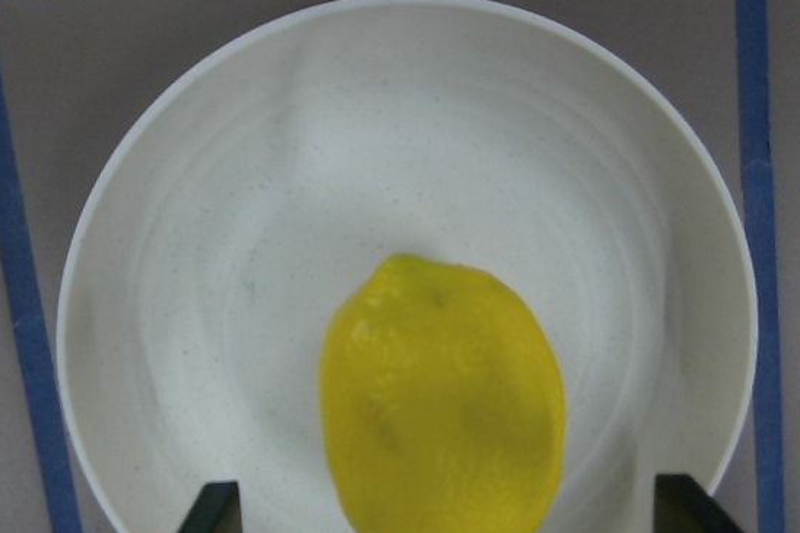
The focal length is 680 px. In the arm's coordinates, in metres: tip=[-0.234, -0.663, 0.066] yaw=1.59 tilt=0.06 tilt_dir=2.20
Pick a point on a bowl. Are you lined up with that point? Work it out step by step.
Bowl: at (443, 127)
Going straight down, the gripper lands at: (443, 494)
Offset right in the picture ≈ 0.008 m
Offset up in the picture ≈ 0.092 m
Picture right, in the arm's axes = (cos(yaw), sin(yaw)) = (cos(1.59), sin(1.59)) = (-0.019, 1.000)
Picture up, in the arm's axes = (-sin(yaw), cos(yaw)) = (-1.000, -0.019)
Move = offset right × picture right + offset up × picture up = 0.008 × (-0.019, 1.000) + 0.092 × (-1.000, -0.019) = (-0.092, 0.006) m
Target = tip + move = (-0.234, -0.663) + (-0.092, 0.006) = (-0.326, -0.657) m
Distance to move = √((-0.092)² + 0.006²) = 0.092 m
Lined up (within 0.02 m)? 0.092 ≥ 0.02, so no
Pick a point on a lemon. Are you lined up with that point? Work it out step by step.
Lemon: at (443, 397)
Going straight down, the gripper lands at: (443, 494)
Offset right in the picture ≈ 0.000 m
Offset up in the picture ≈ 0.024 m
Picture right, in the arm's axes = (cos(yaw), sin(yaw)) = (cos(1.59), sin(1.59)) = (-0.019, 1.000)
Picture up, in the arm's axes = (-sin(yaw), cos(yaw)) = (-1.000, -0.019)
Move = offset right × picture right + offset up × picture up = 0.000 × (-0.019, 1.000) + 0.024 × (-1.000, -0.019) = (-0.024, 0.000) m
Target = tip + move = (-0.234, -0.663) + (-0.024, 0.000) = (-0.258, -0.663) m
Distance to move = √((-0.024)² + 0.000²) = 0.024 m
Lined up (within 0.02 m)? 0.024 ≥ 0.02, so no
